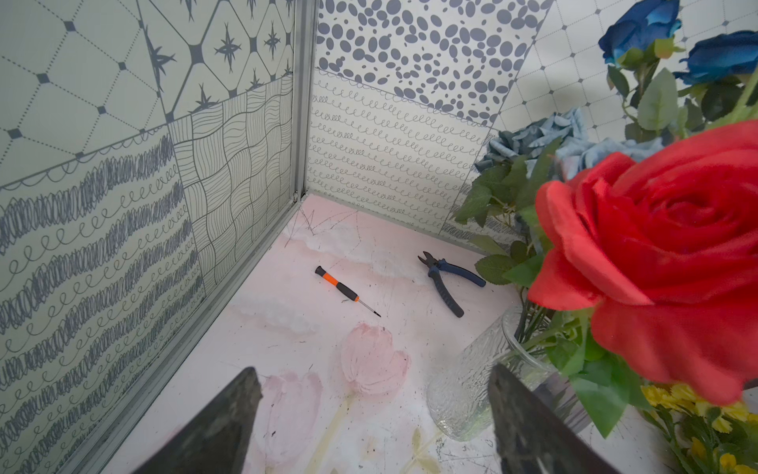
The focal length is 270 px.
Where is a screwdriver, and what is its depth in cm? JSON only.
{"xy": [330, 279], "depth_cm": 49.1}
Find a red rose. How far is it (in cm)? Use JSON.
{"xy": [651, 228], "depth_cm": 9.1}
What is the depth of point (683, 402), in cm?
42.1
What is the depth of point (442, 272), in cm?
58.9
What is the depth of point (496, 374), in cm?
9.0
